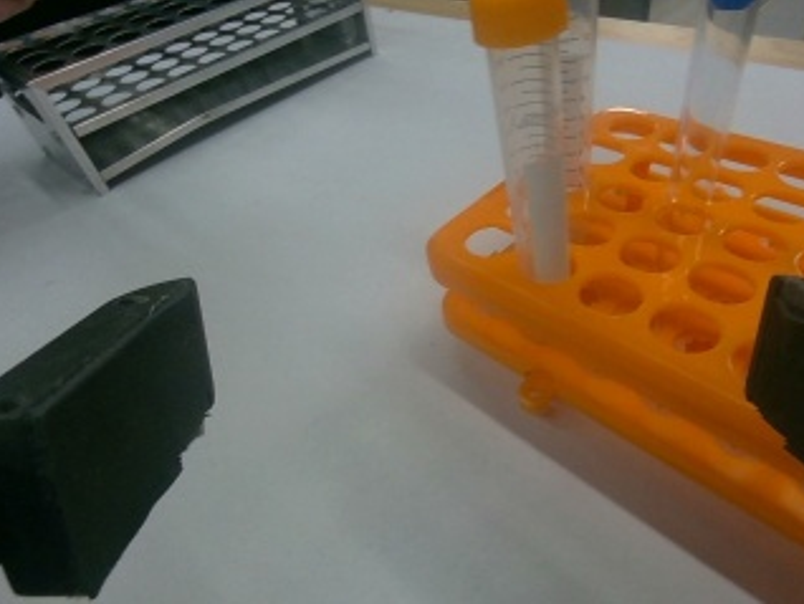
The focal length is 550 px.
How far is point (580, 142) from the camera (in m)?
0.19
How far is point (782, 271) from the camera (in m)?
0.15
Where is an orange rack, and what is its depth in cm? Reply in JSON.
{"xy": [628, 339], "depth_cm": 14.6}
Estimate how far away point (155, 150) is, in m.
0.36
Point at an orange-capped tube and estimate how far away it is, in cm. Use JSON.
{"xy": [509, 29], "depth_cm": 11.5}
